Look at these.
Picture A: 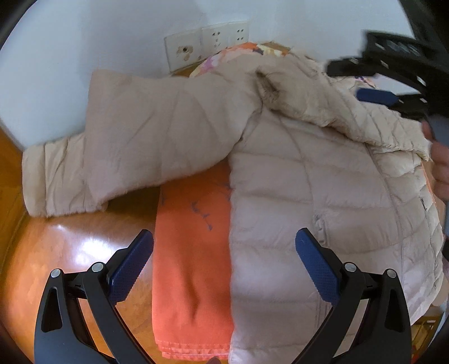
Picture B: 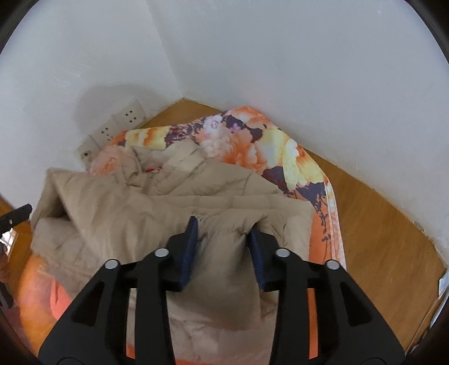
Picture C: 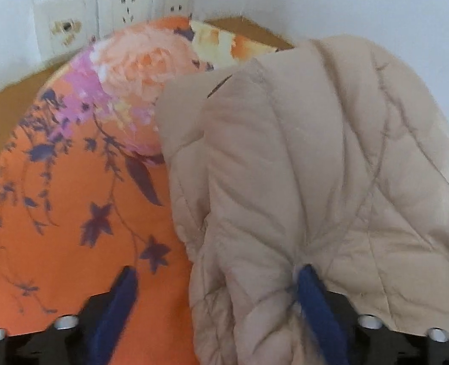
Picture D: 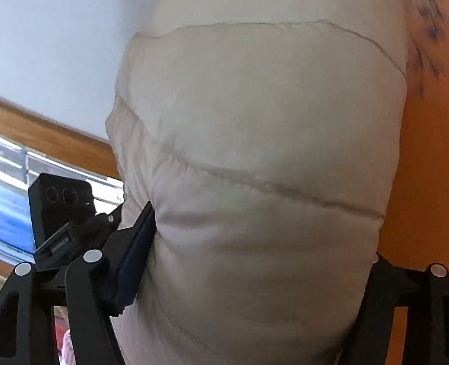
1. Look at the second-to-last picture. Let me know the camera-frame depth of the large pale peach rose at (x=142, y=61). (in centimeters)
Around 26.6 centimeters.
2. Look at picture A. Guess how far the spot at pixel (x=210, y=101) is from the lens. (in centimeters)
That's 16.5 centimeters.
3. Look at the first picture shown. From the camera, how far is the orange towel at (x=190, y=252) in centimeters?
Looks like 14.0 centimeters.
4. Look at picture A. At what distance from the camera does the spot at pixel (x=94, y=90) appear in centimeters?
11.1 centimeters, roughly.
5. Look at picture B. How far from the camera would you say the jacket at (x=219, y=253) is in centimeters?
Around 10.2 centimeters.
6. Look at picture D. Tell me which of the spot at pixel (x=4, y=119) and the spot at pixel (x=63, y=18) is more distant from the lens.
The spot at pixel (x=4, y=119) is the more distant one.
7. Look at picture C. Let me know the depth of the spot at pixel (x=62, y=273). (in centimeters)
14.6 centimeters, roughly.
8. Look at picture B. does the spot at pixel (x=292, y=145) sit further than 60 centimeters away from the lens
No
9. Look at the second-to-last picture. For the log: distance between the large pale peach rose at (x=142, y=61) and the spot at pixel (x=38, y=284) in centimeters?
Just about 24.6 centimeters.
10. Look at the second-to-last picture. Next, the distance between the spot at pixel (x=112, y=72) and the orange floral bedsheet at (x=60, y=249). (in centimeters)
~19.2 centimeters
